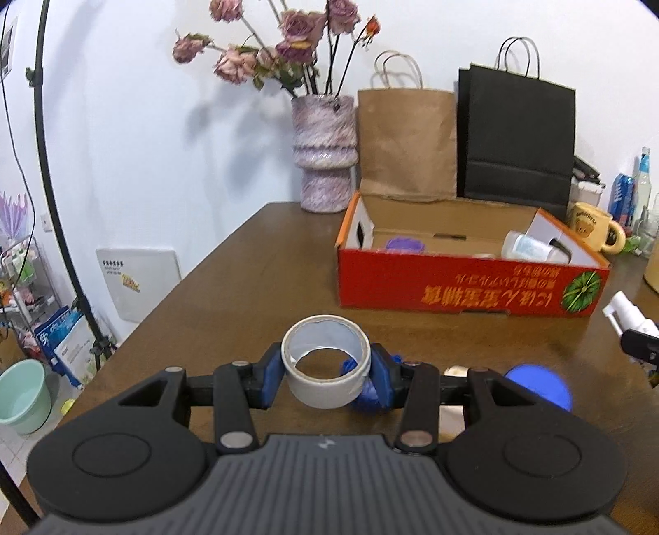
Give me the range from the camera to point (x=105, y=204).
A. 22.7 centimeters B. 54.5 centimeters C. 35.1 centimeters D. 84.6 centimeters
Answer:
D. 84.6 centimeters
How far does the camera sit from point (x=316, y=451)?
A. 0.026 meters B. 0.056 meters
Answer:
B. 0.056 meters
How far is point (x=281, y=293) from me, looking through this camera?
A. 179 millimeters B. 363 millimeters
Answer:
B. 363 millimeters
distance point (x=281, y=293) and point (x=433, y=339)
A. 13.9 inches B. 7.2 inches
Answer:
B. 7.2 inches
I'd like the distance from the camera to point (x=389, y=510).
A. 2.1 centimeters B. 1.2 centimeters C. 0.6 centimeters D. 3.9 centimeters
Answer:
D. 3.9 centimeters
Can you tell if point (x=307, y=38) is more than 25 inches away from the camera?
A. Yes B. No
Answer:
B. No
